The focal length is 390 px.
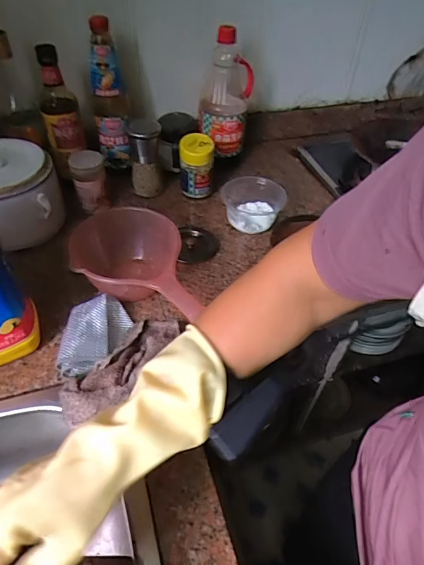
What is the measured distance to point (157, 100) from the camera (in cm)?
100.6

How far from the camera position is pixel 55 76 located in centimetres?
64.5

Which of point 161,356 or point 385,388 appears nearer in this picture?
point 161,356

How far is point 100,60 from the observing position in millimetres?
674

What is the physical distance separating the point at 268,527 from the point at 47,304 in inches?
35.35

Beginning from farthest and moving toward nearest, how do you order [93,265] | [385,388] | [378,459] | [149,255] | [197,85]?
[385,388] → [197,85] → [149,255] → [93,265] → [378,459]

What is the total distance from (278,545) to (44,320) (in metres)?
0.94

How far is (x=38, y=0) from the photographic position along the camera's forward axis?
2.135ft

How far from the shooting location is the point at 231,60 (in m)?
0.74

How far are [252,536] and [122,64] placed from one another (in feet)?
3.91

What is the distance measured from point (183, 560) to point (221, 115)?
724 millimetres

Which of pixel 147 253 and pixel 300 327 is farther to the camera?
pixel 147 253

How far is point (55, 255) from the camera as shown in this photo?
65.9cm

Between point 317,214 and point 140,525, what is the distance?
23.79 inches

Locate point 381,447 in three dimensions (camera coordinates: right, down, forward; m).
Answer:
(0.183, 0.179, 0.426)

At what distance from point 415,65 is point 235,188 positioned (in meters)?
0.67

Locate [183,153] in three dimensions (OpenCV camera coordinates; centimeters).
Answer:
(-5.3, -23.9, 73.2)

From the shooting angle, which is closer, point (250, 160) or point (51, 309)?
point (51, 309)

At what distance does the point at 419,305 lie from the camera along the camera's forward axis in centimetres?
22.1

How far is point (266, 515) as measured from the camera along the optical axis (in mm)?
1088

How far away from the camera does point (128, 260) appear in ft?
2.14

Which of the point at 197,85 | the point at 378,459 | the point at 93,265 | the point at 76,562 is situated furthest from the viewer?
the point at 197,85

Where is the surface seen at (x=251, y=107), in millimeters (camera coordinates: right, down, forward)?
(89, -394, 889)
